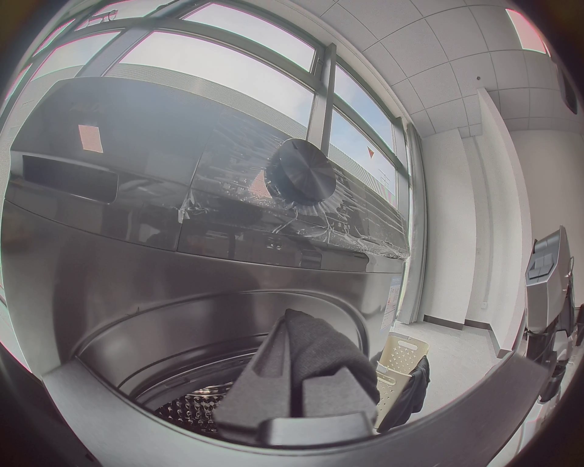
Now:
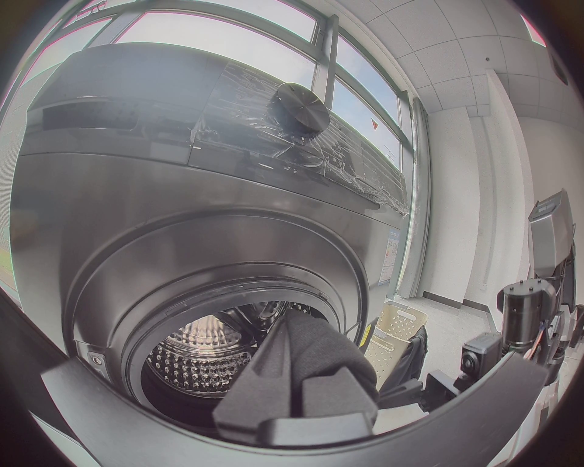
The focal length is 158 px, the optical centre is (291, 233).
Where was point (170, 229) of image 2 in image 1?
[165, 313]
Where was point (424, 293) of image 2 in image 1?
[425, 317]
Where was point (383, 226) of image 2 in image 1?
[385, 276]
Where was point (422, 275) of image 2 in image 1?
[422, 299]
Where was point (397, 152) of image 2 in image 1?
[393, 179]
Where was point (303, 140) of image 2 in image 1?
[306, 209]
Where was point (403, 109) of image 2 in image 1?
[397, 135]
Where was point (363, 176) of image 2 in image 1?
[367, 234]
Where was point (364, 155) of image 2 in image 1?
[368, 208]
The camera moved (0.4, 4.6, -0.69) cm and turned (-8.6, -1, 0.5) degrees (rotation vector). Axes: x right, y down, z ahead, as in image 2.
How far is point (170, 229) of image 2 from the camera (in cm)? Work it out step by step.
Match in image 1: (165, 313)
Lens distortion: too large to triangulate
Depth by eye ~ 9.9 cm
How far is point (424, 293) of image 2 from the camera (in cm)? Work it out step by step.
Match in image 1: (425, 317)
Lens distortion: too large to triangulate
Depth by eye ~ 172.4 cm
